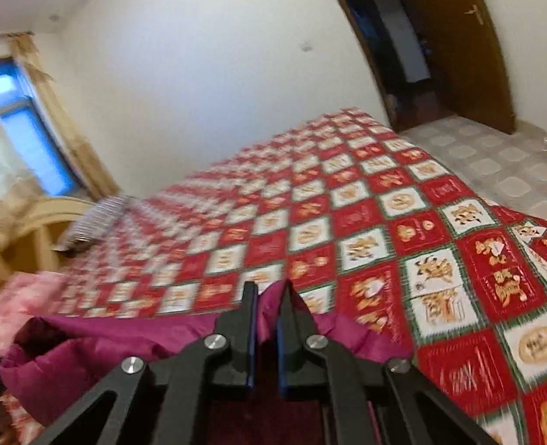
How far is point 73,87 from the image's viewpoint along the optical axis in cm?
165.6

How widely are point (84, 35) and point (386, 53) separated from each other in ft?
11.242

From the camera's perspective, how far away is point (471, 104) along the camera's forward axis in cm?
161.8

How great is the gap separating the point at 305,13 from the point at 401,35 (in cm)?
201.0

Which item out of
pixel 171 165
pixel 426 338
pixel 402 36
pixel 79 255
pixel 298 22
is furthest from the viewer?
pixel 402 36

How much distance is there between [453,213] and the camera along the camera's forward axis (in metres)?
0.350

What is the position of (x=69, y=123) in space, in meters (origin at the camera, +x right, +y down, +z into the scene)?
(-1.584, -0.776, 1.533)

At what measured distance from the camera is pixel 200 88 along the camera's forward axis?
1840mm

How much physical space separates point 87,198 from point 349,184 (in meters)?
1.954

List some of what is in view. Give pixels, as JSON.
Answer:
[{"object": "floor", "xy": [527, 175]}, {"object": "open brown door", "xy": [457, 21]}, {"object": "jacket", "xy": [104, 339]}]

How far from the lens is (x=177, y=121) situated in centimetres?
195.3

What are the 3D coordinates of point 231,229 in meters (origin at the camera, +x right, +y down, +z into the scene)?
(-0.101, 0.018, 0.644)

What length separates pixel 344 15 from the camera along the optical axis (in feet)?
5.119

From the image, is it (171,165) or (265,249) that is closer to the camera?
(265,249)

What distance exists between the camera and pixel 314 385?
0.066m

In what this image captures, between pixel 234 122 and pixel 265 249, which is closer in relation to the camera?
pixel 265 249

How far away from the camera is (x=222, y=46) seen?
1688mm

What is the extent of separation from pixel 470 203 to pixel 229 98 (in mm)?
1920
